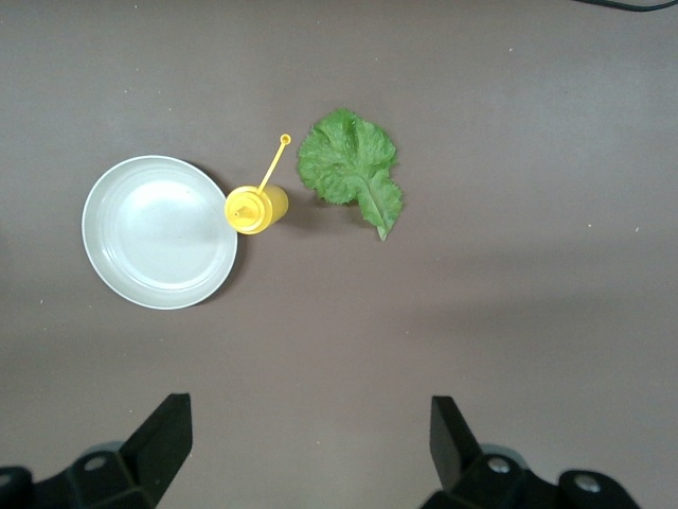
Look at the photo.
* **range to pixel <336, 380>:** 585 millimetres
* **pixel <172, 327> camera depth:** 571 millimetres
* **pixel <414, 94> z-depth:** 515 millimetres
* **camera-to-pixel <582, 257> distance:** 553 millimetres
